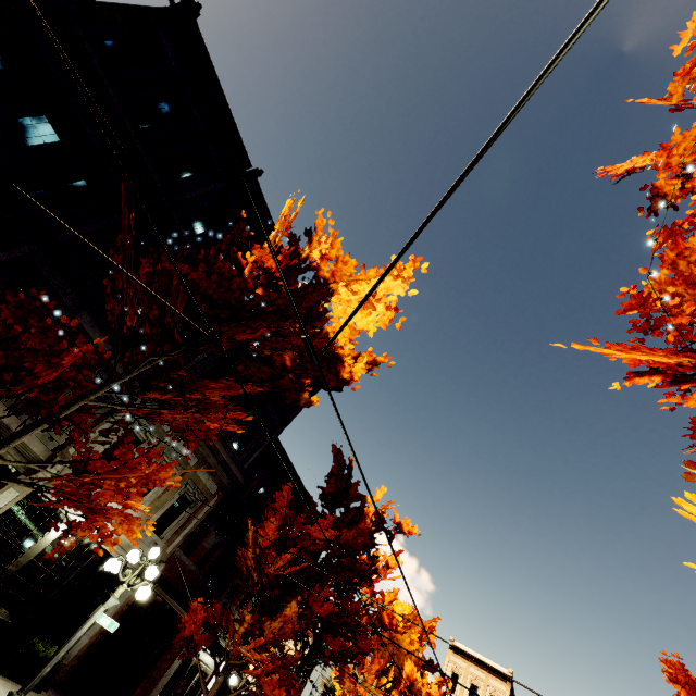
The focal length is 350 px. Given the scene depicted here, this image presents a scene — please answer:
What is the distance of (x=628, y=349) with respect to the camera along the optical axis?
14.6ft

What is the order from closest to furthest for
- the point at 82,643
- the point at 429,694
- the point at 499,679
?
1. the point at 82,643
2. the point at 429,694
3. the point at 499,679

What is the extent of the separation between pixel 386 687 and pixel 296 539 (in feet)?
43.4

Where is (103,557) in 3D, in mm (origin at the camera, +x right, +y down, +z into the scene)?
(-7460, 6396, 10633)

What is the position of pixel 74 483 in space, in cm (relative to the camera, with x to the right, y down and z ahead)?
(-494, 244, 628)

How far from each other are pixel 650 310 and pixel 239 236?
8.92 meters

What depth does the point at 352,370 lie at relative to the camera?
793 centimetres

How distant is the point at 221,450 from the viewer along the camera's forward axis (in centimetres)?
1329

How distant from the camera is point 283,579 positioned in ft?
38.8

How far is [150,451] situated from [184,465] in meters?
5.74

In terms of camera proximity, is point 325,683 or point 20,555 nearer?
point 20,555

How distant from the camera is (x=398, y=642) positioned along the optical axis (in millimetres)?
17250

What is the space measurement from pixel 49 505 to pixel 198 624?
7911mm

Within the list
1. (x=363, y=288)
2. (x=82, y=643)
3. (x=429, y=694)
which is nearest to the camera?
(x=363, y=288)

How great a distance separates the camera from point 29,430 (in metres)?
6.41

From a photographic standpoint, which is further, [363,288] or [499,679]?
[499,679]

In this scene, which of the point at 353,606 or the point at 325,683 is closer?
the point at 353,606

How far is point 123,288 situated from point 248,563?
9.42 m

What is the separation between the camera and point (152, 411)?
7418 millimetres

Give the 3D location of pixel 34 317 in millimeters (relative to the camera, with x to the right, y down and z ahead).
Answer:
(-4518, -446, 5012)

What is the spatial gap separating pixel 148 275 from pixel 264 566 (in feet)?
31.0

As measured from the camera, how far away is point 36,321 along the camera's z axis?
506 cm

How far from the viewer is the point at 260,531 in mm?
11273
